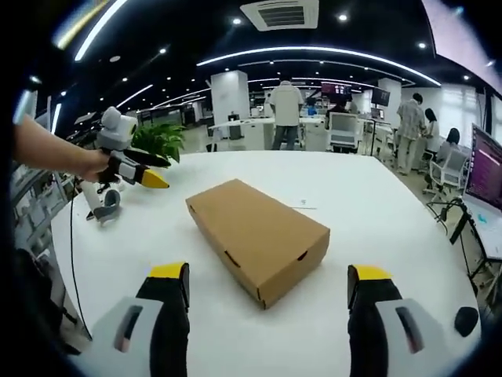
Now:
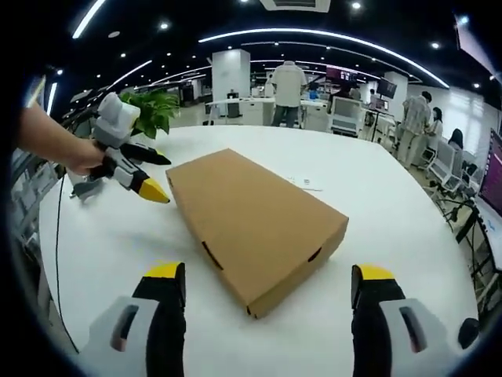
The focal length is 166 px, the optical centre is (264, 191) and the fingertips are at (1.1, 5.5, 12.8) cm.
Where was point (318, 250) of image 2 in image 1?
[304, 252]
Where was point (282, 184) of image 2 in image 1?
[276, 205]
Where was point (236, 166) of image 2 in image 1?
[242, 194]
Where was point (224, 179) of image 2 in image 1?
[234, 206]
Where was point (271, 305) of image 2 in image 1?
[277, 296]
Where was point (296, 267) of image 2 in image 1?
[291, 262]
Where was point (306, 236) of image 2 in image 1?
[295, 244]
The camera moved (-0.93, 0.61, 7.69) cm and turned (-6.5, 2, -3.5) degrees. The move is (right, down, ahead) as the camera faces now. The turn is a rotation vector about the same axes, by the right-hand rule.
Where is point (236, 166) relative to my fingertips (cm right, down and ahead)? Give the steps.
Same point in image 1: (242, 194)
Lens distortion: small
With the camera's turn undone = (242, 194) rotated by (6.5, -2, 3.5) degrees = (236, 174)
Shift in y = 174 − 166 = 8 px, too small to triangulate
Estimated depth ≈ 28.9 cm
Right of the camera = (x − centre x) × depth / focal length = (236 − 264) × 28.9 / 166 = -4.9 cm
Down from the camera = (y − centre y) × depth / focal length = (166 − 191) × 28.9 / 166 = -4.4 cm
Offset = (right, down, depth) − fingertips = (-4.9, -4.4, 28.9) − (1.1, 5.5, 12.8) = (-6.0, -9.9, 16.1) cm
Would the fingertips close on that exact spot? no
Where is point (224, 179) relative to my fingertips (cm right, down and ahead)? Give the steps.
Same point in image 1: (234, 206)
Lens distortion: small
With the camera's turn undone = (234, 206) rotated by (6.5, -2, 3.5) degrees = (228, 185)
Shift in y = 185 − 179 = 6 px, too small to triangulate
Estimated depth ≈ 25.4 cm
Right of the camera = (x − centre x) × depth / focal length = (224 − 264) × 25.4 / 166 = -6.1 cm
Down from the camera = (y − centre y) × depth / focal length = (179 − 191) × 25.4 / 166 = -1.8 cm
Offset = (right, down, depth) − fingertips = (-6.1, -1.8, 25.4) − (1.1, 5.5, 12.8) = (-7.2, -7.3, 12.6) cm
Would the fingertips close on that exact spot? no
